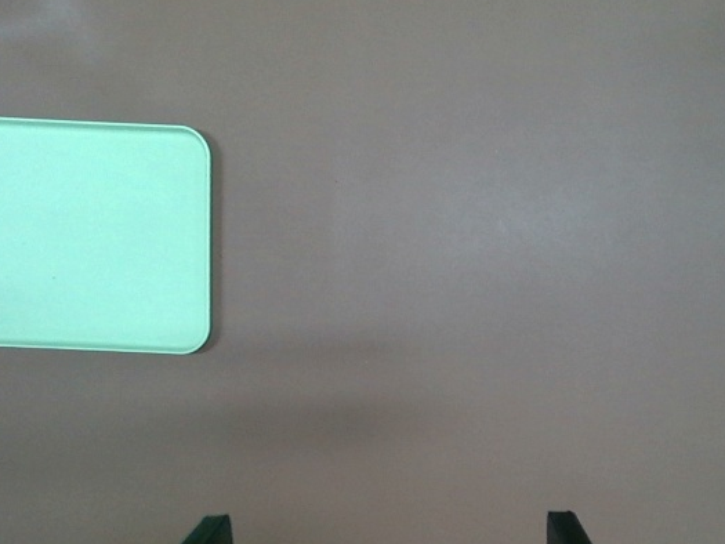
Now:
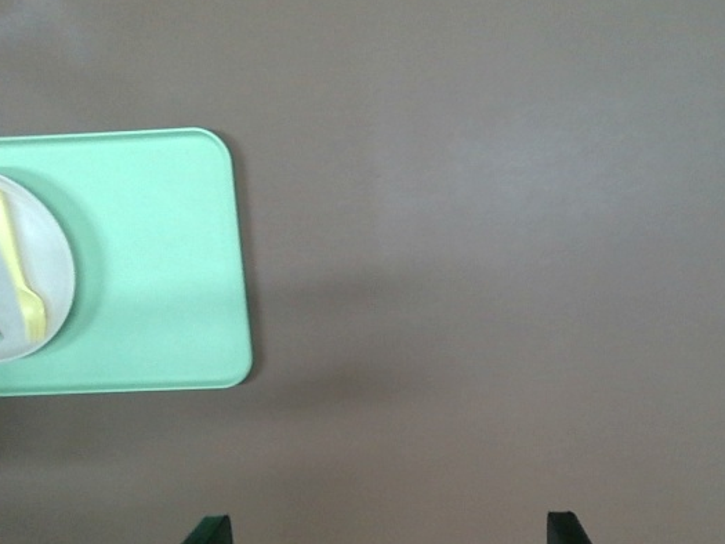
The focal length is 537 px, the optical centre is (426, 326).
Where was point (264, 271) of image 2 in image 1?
[229, 253]
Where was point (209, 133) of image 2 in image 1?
[193, 131]
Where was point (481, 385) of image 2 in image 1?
[411, 370]
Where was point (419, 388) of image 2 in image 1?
[356, 368]
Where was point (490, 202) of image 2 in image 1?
[429, 210]
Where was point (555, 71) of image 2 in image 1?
[490, 106]
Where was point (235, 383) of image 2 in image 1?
[194, 349]
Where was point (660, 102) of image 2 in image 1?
[575, 140]
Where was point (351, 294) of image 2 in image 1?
[303, 280]
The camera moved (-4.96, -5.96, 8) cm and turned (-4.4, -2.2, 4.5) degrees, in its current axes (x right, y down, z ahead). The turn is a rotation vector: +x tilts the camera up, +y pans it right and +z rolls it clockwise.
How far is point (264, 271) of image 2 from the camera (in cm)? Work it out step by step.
Match in image 1: (229, 253)
Lens distortion: small
With the camera's turn undone = (229, 253) rotated by (4.4, 2.2, -4.5) degrees = (243, 227)
Shift in y = 227 - 271 = -44 px
Pixels from centre = 227 - 326 = -99 px
Depth = (focal length · move down - pixels from centre · move ahead) / shift = (537 · (-5.96) - (-99) · 8) / (-44) = (-3200.52 - (-792)) / (-44) = -2408.52 / (-44) = 54.7 cm
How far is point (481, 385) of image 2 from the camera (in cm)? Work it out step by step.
Match in image 1: (411, 370)
Lens distortion: small
With the camera's turn undone = (411, 370) rotated by (4.4, 2.2, -4.5) degrees = (433, 329)
Shift in y = 329 - 385 = -56 px
Pixels from centre = 329 - 326 = 3 px
Depth = (focal length · move down - pixels from centre · move ahead) / shift = (537 · (-5.96) - 3 · 8) / (-56) = (-3200.52 - 24) / (-56) = -3224.52 / (-56) = 57.6 cm
